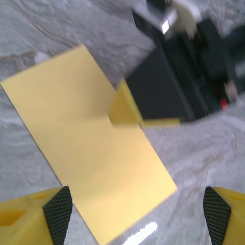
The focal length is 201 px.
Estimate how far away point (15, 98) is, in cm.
20.1
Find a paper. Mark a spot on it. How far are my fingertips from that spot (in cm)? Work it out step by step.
Where the fingertips would meet: pixel (137, 197), depth ≈ 9.3 cm
Paper: pixel (86, 148), depth ≈ 21.9 cm
Ahead = object depth − fingertip depth = 21.9 − 9.3 = 12.6 cm
Right of the fingertips ≈ -5.4 cm
Down from the fingertips ≈ -0.7 cm
Total distance = √(ahead² + right² + down²) = √(12.6² + (-5.4)² + (-0.7)²) = 13.7 cm
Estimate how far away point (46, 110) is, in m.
0.212
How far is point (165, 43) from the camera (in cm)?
14.5
